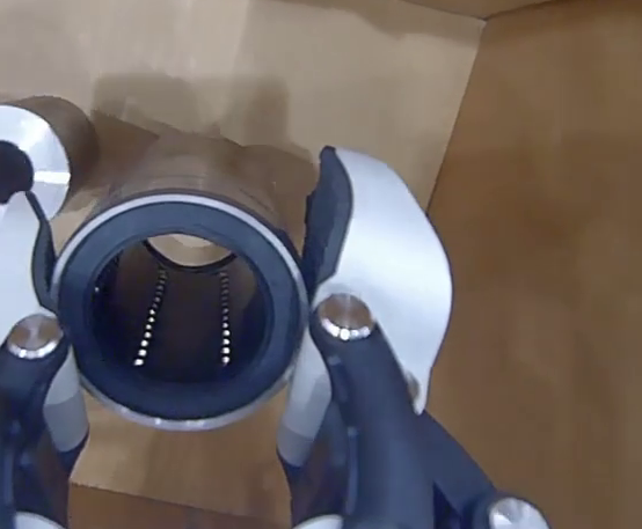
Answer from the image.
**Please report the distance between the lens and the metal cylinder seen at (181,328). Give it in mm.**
From where the picture was taken, the metal cylinder seen at (181,328) is about 125 mm away.

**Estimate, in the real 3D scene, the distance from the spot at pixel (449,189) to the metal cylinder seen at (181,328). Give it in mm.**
Measured point to point, the spot at pixel (449,189) and the metal cylinder seen at (181,328) are 117 mm apart.

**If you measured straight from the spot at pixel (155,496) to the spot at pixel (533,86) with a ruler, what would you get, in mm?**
The straight-line distance between the spot at pixel (155,496) and the spot at pixel (533,86) is 207 mm.

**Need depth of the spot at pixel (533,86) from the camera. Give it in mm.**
Measured from the camera, the spot at pixel (533,86) is 168 mm away.

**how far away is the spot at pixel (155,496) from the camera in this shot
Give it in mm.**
The distance between the camera and the spot at pixel (155,496) comes out to 231 mm.

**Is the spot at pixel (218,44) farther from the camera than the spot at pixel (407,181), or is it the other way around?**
When the spot at pixel (218,44) and the spot at pixel (407,181) are compared by camera distance, the farther is the spot at pixel (407,181).

